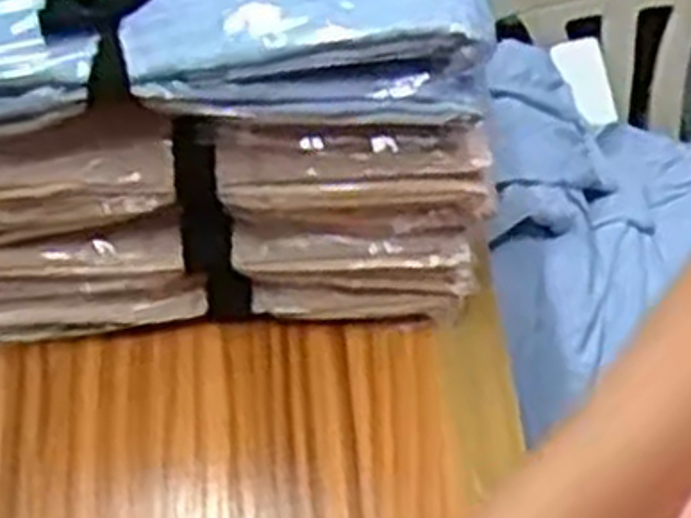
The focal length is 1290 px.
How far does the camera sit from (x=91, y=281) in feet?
1.979

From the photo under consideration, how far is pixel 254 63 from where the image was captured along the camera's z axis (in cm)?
52.0

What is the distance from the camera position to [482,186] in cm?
56.9

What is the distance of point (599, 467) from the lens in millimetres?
398

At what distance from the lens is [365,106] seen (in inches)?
21.04

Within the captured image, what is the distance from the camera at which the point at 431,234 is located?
23.29 inches

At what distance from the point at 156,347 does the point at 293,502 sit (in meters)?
0.115

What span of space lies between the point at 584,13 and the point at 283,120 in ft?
1.994

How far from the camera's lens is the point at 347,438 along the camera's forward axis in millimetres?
587

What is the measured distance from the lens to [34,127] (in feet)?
1.772

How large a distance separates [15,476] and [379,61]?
241mm

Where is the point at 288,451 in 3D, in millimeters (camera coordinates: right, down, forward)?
(-25, 87, 586)

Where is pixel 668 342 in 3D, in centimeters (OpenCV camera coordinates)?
(10.4, 2.7, 40.7)

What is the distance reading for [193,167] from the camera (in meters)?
0.555

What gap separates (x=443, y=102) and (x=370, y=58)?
36 millimetres

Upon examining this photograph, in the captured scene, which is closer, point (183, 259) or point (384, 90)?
point (384, 90)

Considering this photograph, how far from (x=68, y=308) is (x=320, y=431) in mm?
131

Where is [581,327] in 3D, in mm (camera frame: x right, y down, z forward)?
(158, 46, 852)

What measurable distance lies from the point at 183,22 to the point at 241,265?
0.405ft
